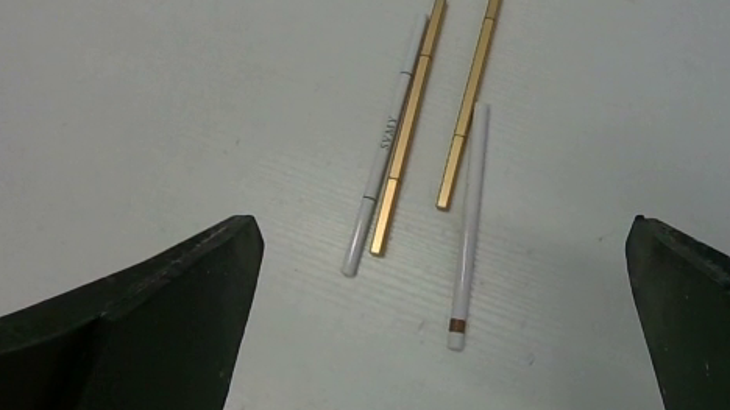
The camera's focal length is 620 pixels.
<question>In a Ken Burns effect going from the slim white stick near 373,186 to the gold stick near 487,28, does the view drift left or right?</question>
<answer>right</answer>
<question>Excluding the object nearer the left edge of the view, which one remains, the gold stick near 487,28 or the slim white stick near 373,186?</question>
<answer>the gold stick</answer>
<question>Would a line sliding down from the top of the photo reach the slim white stick near 373,186 before the gold stick near 487,28?</question>
<answer>no</answer>
